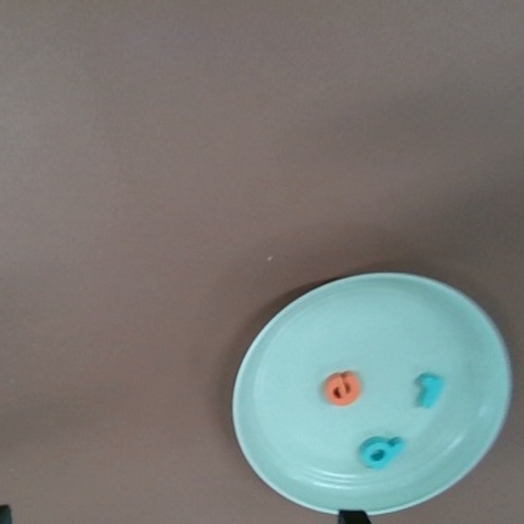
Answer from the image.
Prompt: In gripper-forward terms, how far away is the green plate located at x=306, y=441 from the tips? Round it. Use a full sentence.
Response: The axial distance from the jaws to the green plate located at x=306, y=441 is 26 cm.

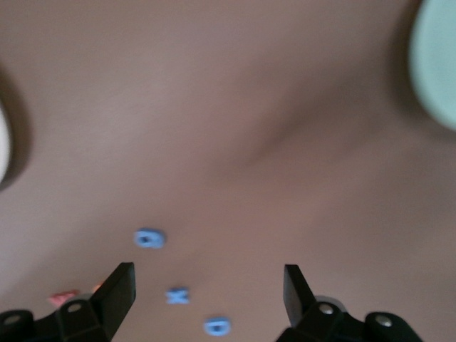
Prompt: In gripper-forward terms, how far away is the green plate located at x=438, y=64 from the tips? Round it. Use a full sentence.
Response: The axial distance from the jaws to the green plate located at x=438, y=64 is 14 cm.

